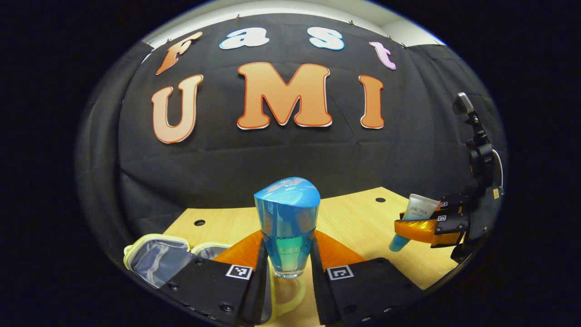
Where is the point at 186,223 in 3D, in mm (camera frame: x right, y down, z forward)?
(-467, 293, 484)

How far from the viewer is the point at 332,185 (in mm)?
660

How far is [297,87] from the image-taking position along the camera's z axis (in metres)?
0.49

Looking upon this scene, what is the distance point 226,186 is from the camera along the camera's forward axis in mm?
592

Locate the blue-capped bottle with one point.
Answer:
(286,225)

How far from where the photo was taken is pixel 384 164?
0.65 m

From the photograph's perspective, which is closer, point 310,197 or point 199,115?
point 310,197

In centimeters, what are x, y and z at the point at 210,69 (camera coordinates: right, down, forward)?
(-33.6, -46.5, 41.0)

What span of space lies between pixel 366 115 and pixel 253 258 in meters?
0.70

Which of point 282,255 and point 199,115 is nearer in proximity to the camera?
point 282,255

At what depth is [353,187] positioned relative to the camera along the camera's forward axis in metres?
0.68

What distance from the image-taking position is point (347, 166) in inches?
25.00

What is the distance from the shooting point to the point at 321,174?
0.63 meters

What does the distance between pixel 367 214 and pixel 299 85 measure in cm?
64.9

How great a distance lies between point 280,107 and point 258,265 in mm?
542

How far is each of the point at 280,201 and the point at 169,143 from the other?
0.67 metres

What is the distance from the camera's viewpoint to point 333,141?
58.5cm
